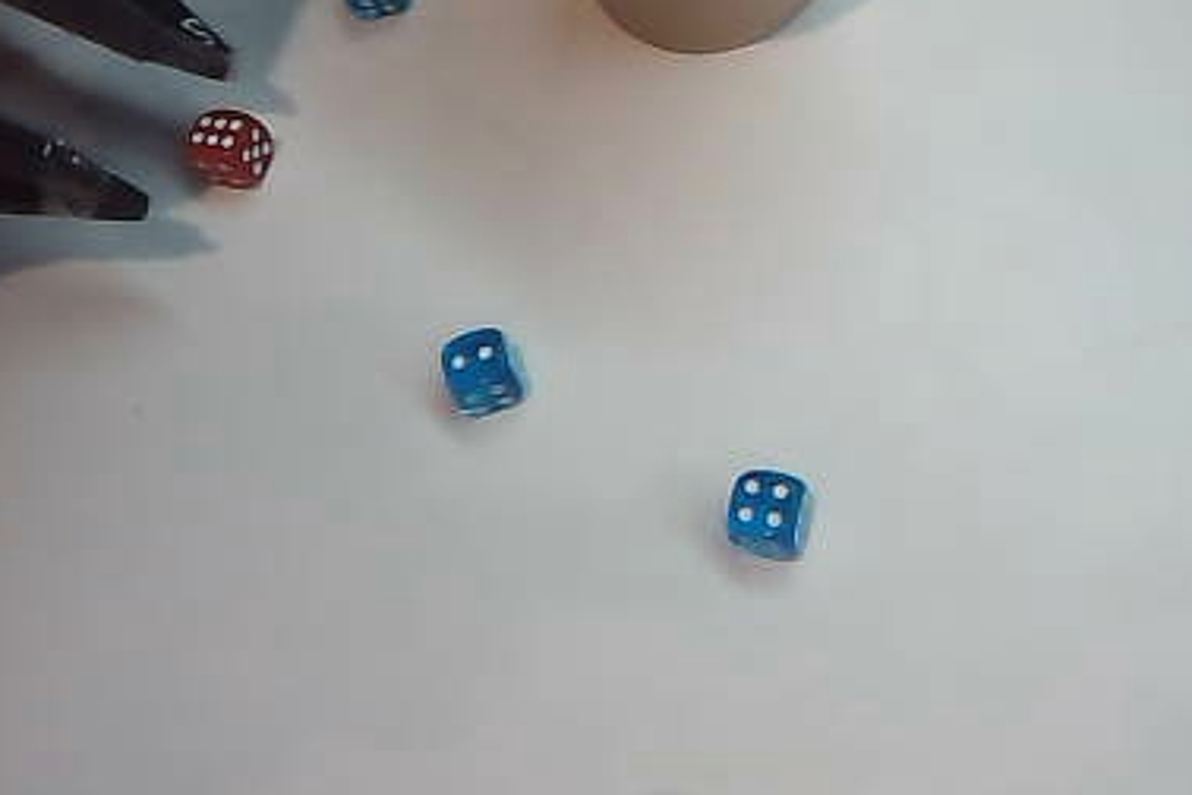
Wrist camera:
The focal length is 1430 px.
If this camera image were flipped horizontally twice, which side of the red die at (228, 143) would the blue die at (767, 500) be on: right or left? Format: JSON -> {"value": "right"}
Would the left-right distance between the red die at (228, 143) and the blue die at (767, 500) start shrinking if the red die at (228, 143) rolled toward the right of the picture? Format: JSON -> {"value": "yes"}
